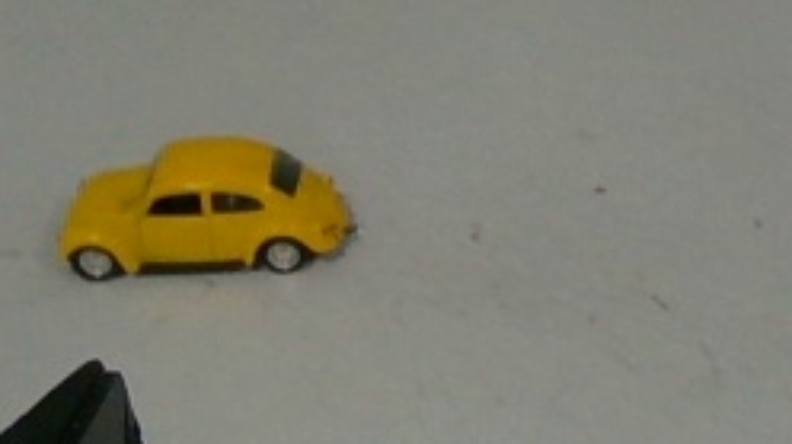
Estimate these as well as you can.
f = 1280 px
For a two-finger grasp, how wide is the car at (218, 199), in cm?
4.9 centimetres.
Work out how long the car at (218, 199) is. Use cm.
10.5 centimetres.
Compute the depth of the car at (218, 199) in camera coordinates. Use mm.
475 millimetres.
